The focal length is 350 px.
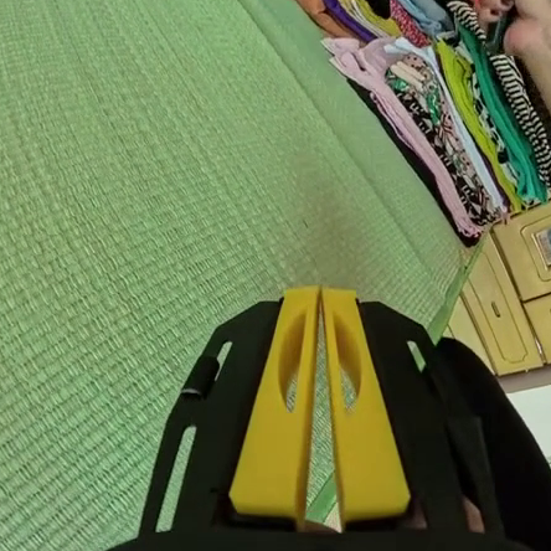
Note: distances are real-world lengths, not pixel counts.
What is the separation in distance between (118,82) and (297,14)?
440 mm

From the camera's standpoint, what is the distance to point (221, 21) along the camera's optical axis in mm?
410

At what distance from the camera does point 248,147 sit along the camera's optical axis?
35.1 centimetres

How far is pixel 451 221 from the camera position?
0.587 meters

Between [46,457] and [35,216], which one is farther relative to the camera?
[35,216]

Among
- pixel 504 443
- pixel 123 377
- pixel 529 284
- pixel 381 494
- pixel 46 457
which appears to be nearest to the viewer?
pixel 381 494

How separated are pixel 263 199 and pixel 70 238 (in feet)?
0.594

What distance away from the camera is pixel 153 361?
219mm

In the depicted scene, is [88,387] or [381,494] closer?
[381,494]

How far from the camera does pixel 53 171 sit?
22.5cm

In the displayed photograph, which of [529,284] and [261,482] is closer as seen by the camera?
[261,482]

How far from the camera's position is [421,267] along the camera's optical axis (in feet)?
1.532

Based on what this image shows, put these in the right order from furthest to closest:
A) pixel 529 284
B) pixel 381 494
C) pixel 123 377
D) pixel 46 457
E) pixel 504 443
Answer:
1. pixel 529 284
2. pixel 504 443
3. pixel 123 377
4. pixel 46 457
5. pixel 381 494

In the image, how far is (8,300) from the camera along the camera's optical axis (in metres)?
0.180

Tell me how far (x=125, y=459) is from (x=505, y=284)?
5.242 ft

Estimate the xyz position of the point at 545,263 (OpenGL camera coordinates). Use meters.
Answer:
(1.125, 0.073, -1.192)

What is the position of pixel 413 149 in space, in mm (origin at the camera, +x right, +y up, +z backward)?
(240, 229, -571)

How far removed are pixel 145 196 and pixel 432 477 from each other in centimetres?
26.4

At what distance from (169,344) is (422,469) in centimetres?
19.9

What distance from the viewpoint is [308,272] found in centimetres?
33.2

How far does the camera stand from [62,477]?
6.27 inches

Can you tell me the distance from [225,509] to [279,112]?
0.425 metres

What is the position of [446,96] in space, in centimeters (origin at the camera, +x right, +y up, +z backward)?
(28.3, 31.7, -51.6)
